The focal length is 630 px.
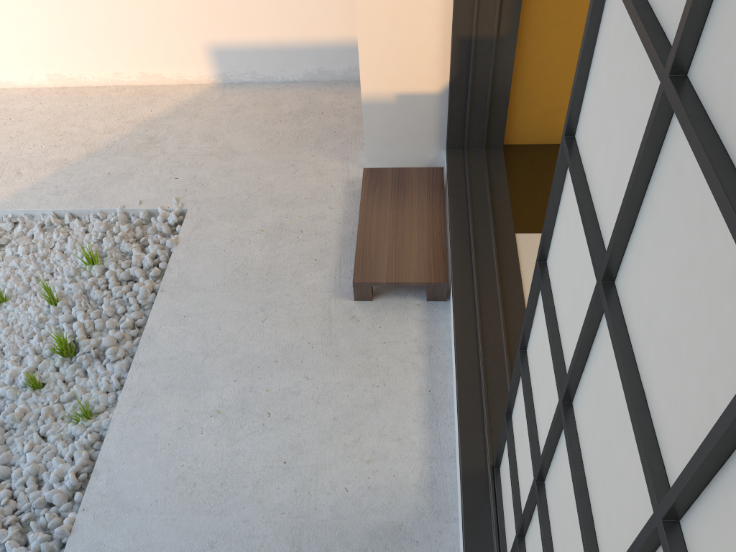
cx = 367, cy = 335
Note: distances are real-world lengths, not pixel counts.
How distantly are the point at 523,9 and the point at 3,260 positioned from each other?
7.66 ft

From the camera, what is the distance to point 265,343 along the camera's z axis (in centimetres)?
230

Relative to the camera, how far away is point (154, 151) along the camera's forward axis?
10.3ft

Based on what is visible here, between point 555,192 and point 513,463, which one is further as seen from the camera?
point 513,463

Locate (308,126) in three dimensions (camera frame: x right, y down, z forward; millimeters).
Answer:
(-299, -1053, 3195)

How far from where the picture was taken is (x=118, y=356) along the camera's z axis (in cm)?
231

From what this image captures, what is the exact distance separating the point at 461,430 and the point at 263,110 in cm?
221

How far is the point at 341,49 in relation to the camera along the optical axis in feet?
10.9

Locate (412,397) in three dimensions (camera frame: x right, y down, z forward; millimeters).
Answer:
(150, 206, 2118)

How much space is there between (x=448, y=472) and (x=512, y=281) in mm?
734

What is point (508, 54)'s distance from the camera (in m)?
2.44

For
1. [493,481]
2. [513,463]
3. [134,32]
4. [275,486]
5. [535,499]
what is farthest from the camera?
[134,32]

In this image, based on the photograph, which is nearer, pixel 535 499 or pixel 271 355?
pixel 535 499

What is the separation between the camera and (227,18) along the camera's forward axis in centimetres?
324

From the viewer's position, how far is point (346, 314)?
7.78 feet

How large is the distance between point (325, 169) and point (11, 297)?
1439 mm

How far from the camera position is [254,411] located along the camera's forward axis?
212 centimetres

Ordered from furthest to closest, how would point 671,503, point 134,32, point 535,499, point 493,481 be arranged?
point 134,32, point 493,481, point 535,499, point 671,503

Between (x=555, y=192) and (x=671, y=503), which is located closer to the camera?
(x=671, y=503)

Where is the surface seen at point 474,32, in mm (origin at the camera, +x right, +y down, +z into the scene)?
(396, -1133, 2370)

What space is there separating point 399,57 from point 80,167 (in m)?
1.64

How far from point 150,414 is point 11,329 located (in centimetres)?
76

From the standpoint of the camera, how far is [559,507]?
3.41 ft
